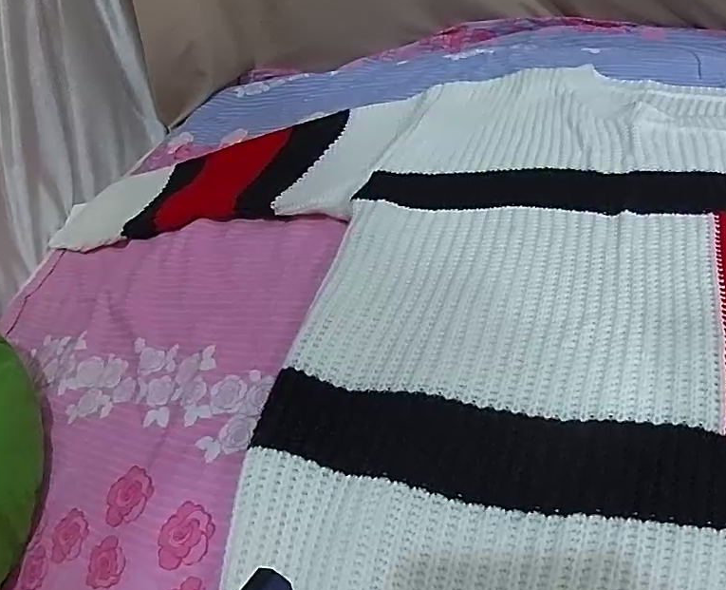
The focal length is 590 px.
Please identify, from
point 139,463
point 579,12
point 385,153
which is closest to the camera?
point 139,463

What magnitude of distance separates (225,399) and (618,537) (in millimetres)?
219

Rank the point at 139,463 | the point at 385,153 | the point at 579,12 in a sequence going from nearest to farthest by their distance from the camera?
1. the point at 139,463
2. the point at 385,153
3. the point at 579,12

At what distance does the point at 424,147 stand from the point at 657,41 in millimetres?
287

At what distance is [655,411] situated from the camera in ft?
0.69

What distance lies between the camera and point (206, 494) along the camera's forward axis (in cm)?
27.5

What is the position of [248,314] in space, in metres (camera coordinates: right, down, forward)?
(-0.072, 0.010, 0.361)

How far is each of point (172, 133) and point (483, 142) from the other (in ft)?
1.42

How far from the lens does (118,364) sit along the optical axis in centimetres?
36.8

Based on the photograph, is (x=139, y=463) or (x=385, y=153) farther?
(x=385, y=153)

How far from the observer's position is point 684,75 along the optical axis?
41.2 cm

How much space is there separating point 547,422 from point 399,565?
3.30 inches

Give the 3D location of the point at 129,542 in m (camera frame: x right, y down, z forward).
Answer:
(-0.128, 0.117, 0.266)

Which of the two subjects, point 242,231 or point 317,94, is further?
point 317,94

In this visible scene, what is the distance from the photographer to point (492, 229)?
319mm

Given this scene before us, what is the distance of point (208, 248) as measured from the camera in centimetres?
42.8

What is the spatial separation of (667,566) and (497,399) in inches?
3.96

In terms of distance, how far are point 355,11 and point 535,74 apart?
30.2cm

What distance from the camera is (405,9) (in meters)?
0.64

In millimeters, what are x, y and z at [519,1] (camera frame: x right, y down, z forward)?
(155, -347, 600)

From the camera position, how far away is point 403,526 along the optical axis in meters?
0.21

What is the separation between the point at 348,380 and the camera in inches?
10.75
